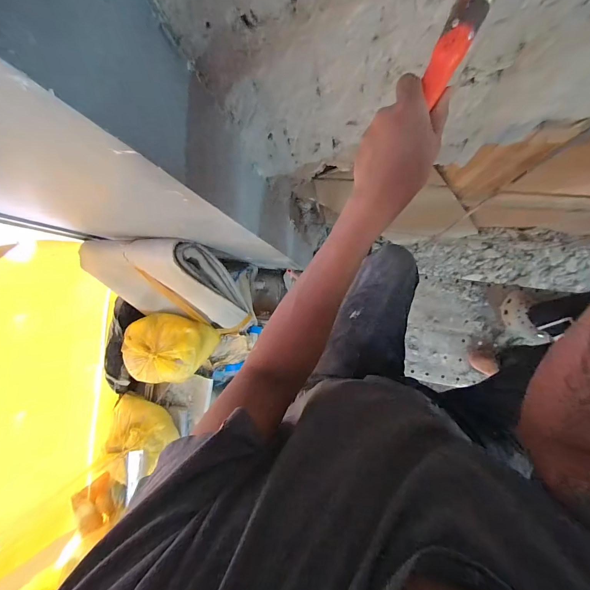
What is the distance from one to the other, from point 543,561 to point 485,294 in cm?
93.9

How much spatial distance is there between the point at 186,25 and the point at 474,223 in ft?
5.842

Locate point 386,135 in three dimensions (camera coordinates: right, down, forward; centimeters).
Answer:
(8.8, -15.4, 28.6)

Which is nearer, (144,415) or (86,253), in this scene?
(86,253)

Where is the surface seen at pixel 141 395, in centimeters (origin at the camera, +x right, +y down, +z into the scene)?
(-68.0, 44.9, 131.8)

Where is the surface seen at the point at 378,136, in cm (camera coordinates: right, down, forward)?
(8.2, -15.6, 29.0)

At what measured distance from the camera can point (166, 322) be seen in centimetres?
118.2

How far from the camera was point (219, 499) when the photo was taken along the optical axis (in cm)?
19.7

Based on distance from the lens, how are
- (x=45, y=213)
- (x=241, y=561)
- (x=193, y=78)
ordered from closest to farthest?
(x=241, y=561)
(x=193, y=78)
(x=45, y=213)

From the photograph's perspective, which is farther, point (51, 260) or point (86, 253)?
point (86, 253)

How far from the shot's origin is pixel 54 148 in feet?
2.694

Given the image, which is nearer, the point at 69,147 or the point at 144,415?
the point at 69,147

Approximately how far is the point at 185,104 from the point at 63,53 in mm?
174

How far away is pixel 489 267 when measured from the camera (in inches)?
68.48

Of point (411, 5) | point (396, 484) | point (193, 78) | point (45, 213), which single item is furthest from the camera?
point (45, 213)

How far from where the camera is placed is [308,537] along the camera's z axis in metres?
0.180

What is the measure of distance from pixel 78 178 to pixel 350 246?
96.3 cm

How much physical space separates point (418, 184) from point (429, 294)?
0.804m

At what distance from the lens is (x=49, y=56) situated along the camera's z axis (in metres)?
0.216

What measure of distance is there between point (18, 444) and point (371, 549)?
124.4cm

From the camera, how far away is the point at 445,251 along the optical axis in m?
1.747

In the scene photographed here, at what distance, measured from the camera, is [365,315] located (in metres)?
0.590

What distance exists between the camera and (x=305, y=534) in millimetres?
181
